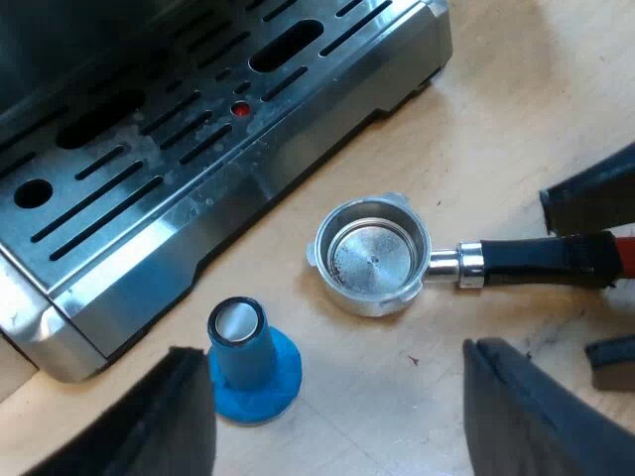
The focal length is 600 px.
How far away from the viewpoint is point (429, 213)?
0.369 metres

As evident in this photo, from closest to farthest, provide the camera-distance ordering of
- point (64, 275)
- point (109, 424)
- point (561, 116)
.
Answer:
1. point (109, 424)
2. point (64, 275)
3. point (561, 116)

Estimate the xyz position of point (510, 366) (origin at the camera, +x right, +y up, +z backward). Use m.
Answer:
(0.031, -0.019, -0.101)

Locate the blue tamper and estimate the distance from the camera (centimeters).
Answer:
(250, 362), 26.6 centimeters

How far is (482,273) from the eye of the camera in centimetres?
32.3

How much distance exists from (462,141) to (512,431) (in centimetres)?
32.7

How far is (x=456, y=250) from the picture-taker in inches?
13.06

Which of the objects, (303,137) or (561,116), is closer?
(303,137)

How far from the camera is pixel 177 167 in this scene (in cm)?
31.7

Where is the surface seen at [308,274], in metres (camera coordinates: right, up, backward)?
(-0.010, -0.012, -0.348)

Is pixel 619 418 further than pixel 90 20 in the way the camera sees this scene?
No

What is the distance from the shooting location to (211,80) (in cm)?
35.1

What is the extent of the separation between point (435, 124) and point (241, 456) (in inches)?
9.67

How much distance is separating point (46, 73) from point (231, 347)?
20.7 centimetres

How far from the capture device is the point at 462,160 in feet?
1.282

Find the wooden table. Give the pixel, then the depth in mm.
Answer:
(516, 89), 423 mm

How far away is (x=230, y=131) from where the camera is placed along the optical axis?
1.084ft

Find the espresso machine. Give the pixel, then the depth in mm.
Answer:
(198, 188), 311 mm

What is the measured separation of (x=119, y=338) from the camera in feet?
0.999

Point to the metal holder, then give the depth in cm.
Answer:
[466, 264], 32.3 cm
